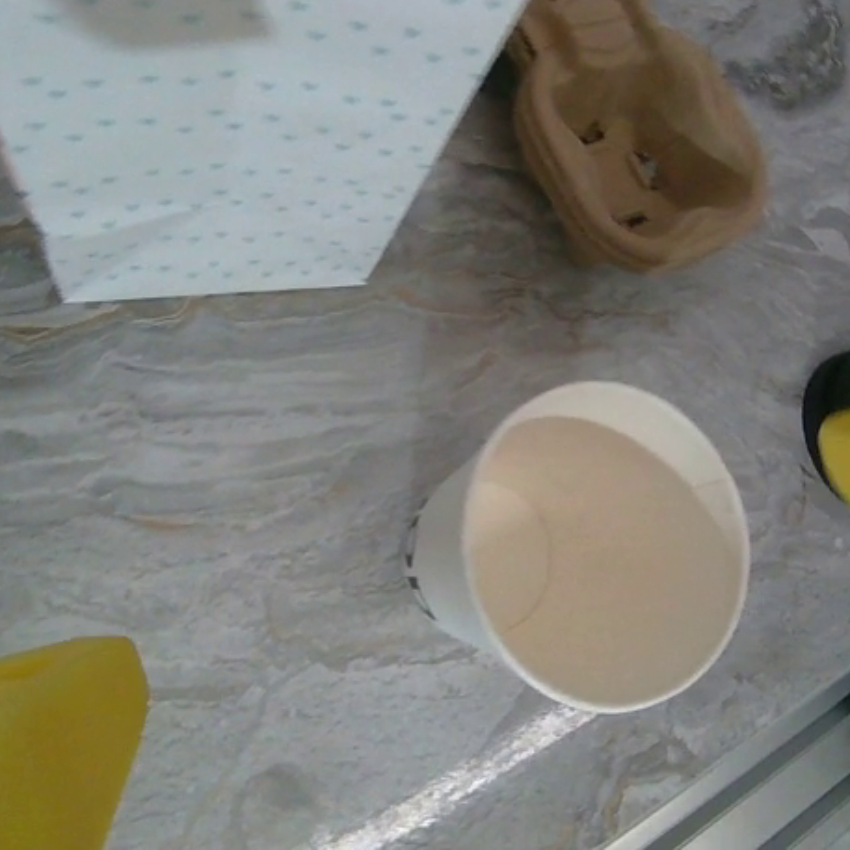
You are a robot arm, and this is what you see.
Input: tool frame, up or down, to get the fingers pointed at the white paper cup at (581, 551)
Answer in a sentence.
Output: In the tool frame, pointing straight at the white paper cup at (581, 551) requires the gripper to move down.
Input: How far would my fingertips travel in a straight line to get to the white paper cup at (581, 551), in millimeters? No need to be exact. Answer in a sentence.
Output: The white paper cup at (581, 551) is located 195 mm from the end effector's fingertips.
